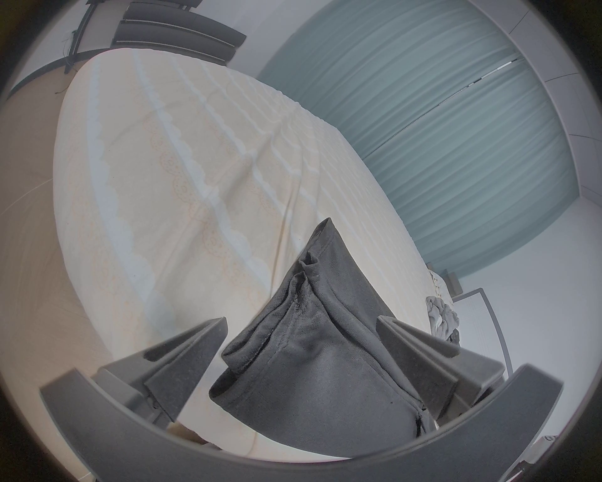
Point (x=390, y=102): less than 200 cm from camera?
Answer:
yes
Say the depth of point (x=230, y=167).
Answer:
approximately 15.0 cm
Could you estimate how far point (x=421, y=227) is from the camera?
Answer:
approximately 141.0 cm
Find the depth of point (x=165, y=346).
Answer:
approximately 4.9 cm
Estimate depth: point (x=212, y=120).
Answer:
approximately 16.3 cm
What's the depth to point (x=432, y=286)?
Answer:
approximately 99.4 cm
